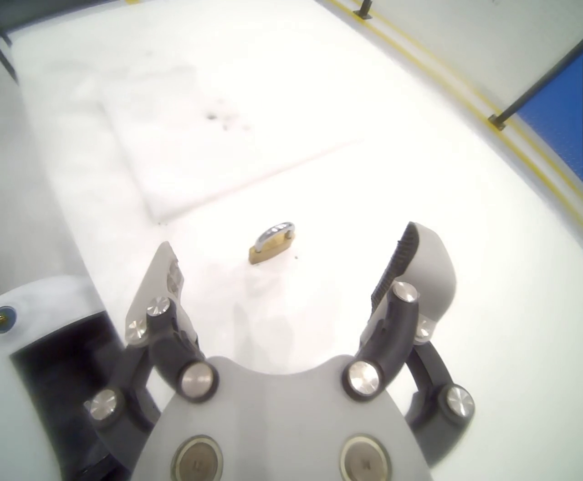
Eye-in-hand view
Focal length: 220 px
### distance camera the brass padlock at (271, 246)
[A] 20.2 cm [B] 9.3 cm [C] 4.3 cm [D] 2.0 cm
[A]

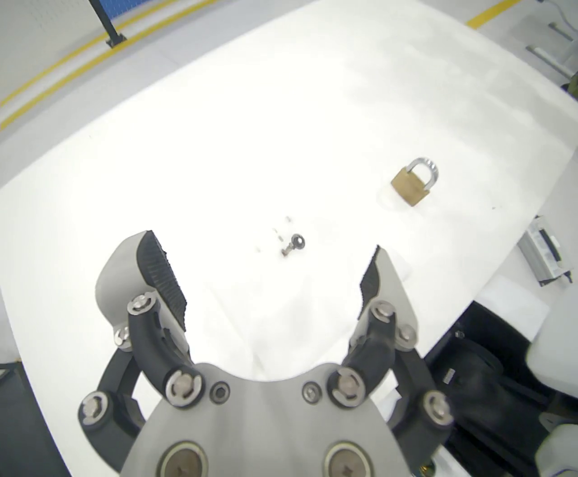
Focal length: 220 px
### distance camera the key at (296, 242)
[A] 59.4 cm [B] 27.2 cm
[B]

